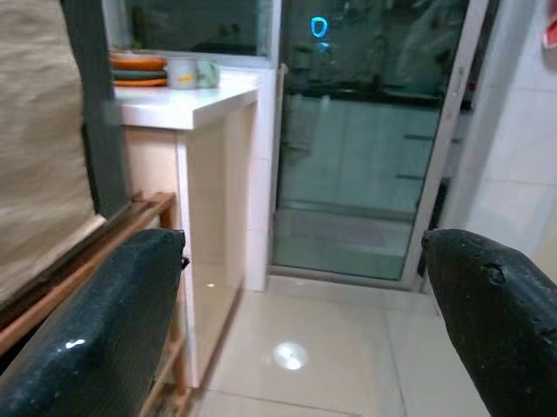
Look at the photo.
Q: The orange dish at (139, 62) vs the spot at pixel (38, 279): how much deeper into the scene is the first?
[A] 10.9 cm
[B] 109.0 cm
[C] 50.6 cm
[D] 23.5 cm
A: [C]
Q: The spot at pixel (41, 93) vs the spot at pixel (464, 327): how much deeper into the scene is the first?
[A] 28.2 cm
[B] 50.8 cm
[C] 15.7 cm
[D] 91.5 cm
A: [A]
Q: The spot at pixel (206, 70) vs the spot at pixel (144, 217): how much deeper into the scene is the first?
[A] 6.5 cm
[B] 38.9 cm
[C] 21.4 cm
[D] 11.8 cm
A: [B]
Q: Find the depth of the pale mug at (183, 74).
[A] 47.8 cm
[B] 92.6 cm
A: [B]
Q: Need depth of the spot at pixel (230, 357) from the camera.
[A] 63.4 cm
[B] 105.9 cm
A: [B]
